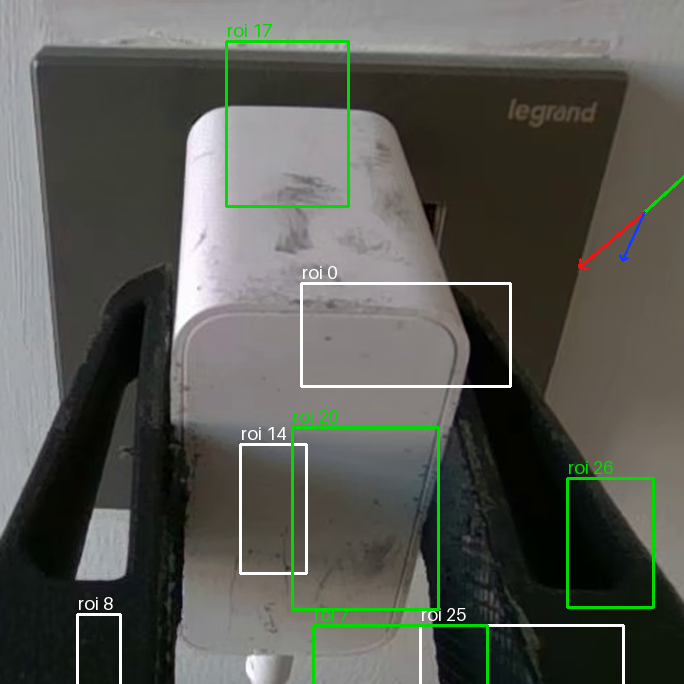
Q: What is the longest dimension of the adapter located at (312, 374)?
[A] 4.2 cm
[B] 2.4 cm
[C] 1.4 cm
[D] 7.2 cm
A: [D]
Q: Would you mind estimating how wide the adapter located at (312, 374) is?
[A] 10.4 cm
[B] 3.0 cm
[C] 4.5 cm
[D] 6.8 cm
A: [B]
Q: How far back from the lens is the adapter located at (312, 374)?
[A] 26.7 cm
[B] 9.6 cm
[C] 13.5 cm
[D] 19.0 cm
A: [B]
